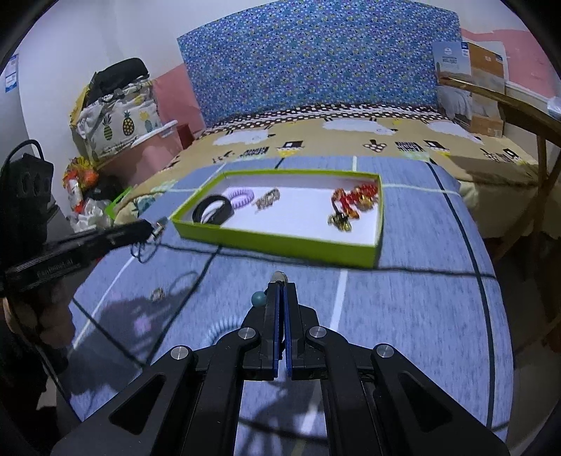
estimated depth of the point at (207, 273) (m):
0.241
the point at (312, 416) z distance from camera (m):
0.112
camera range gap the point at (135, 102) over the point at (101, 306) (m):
0.570
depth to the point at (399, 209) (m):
0.258
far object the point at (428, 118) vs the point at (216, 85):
point at (216, 85)
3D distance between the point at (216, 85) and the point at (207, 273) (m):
1.509
